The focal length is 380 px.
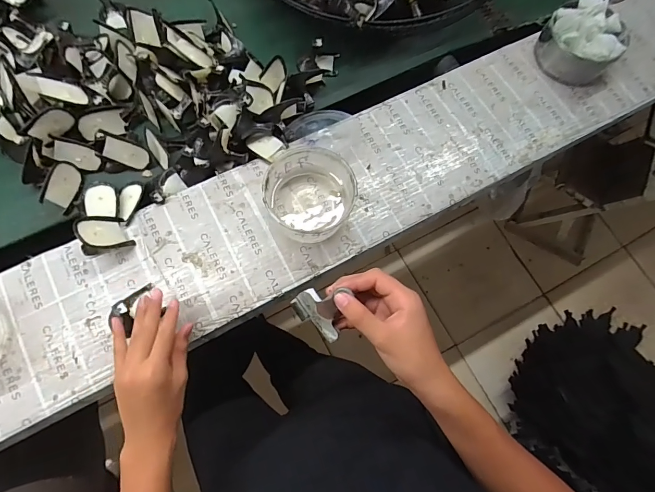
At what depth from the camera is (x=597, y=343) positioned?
1287mm

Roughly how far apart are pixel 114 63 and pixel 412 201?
0.477 meters

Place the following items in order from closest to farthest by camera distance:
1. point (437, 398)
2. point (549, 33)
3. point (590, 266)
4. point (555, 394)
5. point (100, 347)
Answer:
point (437, 398) → point (100, 347) → point (549, 33) → point (555, 394) → point (590, 266)

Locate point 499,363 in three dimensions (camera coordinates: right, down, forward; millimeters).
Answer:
(579, 396, 1265)

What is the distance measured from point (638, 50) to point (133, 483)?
999 millimetres

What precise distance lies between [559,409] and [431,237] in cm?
71.4

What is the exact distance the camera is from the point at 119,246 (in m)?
0.497

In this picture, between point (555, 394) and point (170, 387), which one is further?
point (555, 394)

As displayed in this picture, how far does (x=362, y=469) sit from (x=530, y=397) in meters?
1.060

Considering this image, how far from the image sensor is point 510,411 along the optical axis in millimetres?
1222

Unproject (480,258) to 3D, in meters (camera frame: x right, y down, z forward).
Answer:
(0.582, 0.048, 1.450)

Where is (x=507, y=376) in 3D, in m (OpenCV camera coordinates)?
(0.594, 0.430, 1.236)

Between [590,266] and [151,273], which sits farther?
[590,266]

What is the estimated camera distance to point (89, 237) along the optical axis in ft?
1.508

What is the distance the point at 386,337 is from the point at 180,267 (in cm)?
29.4

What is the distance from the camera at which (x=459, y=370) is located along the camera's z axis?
1.348 metres

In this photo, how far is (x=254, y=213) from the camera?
0.530 meters

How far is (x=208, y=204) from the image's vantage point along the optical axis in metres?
0.531

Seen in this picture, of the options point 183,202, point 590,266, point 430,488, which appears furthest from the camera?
point 590,266

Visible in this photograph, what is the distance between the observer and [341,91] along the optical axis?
2.080 feet

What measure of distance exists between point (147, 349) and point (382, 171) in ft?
1.273

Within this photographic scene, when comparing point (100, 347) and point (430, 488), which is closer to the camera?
point (430, 488)

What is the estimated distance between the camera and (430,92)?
0.620m
